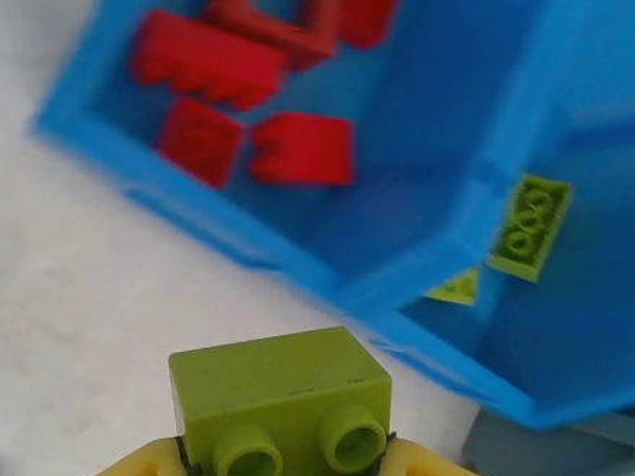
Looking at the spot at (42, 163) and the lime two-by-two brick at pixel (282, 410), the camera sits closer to the lime two-by-two brick at pixel (282, 410).
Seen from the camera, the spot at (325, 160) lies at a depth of 278 millimeters.
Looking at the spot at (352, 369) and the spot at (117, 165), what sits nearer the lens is the spot at (352, 369).
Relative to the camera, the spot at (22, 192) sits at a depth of 239 millimeters.
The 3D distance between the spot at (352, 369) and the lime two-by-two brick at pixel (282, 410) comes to 13 millimeters.
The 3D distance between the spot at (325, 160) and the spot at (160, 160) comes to 89 millimeters.
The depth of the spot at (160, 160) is 215 millimeters.
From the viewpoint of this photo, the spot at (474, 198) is 221 millimeters away.
